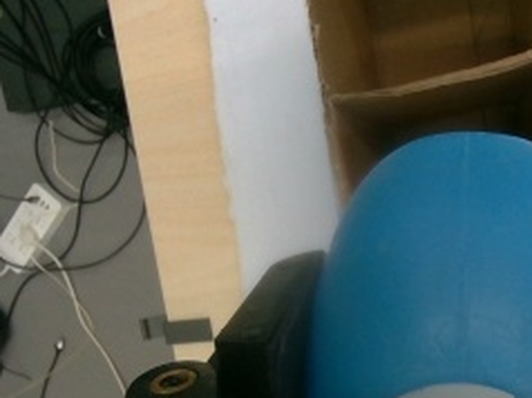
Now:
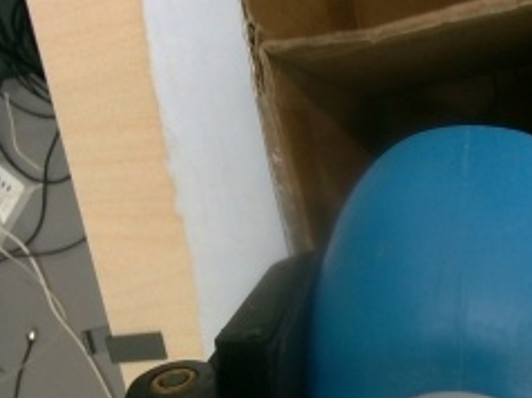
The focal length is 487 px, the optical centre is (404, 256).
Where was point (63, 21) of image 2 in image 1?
[146, 67]
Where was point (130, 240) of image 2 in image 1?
[189, 241]
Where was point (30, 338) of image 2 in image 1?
[58, 347]
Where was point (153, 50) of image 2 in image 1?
[217, 90]
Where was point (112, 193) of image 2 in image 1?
[176, 202]
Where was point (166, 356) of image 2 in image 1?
[213, 338]
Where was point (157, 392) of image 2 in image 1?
on the gripper
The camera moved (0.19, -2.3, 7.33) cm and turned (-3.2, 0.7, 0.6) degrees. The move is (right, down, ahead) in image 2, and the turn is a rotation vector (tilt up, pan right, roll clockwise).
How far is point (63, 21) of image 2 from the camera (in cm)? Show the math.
Same point in image 1: (146, 67)
Lens distortion: small
Without the rotation = (146, 67) rotated by (3.2, -0.7, -0.6) degrees = (130, 36)
Parallax in x = 130 - 63 = 67 px
Pixels from centre = 130 - 404 = -274 px
Depth = (focal length * move right - pixels from centre * move ahead) / parallax = (487 * 0.19 - (-274) * 7.33) / 67 = (92.53 - (-2008.42)) / 67 = 2100.95 / 67 = 31.4 cm
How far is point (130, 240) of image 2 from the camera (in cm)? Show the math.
Same point in image 1: (189, 241)
Lens distortion: small
Without the rotation = (189, 241) rotated by (3.2, -0.7, -0.6) degrees = (181, 216)
Parallax in x = 181 - 130 = 51 px
Pixels from centre = 181 - 404 = -223 px
Depth = (focal length * move right - pixels from centre * move ahead) / parallax = (487 * 0.19 - (-223) * 7.33) / 51 = (92.53 - (-1634.59)) / 51 = 1727.12 / 51 = 33.9 cm
